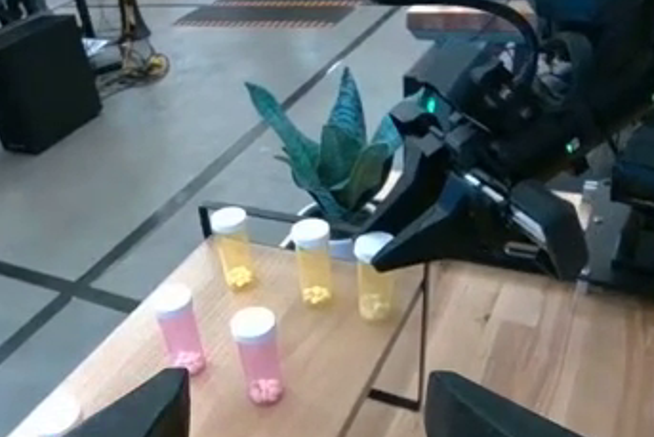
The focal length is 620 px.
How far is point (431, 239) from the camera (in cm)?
39.9
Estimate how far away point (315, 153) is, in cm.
64.3
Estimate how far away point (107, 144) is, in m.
3.31
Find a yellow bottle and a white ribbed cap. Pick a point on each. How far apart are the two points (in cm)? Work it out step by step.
Yellow bottle: at (311, 231), depth: about 44.1 cm
White ribbed cap: at (227, 220), depth: about 46.6 cm
Offset across the image: about 6.2 cm
Depth offset = 46.6 - 44.1 = 2.5 cm
Distance = sqrt(offset across the image^2 + depth offset^2) = sqrt(6.2^2 + 2.5^2) = 6.7 cm
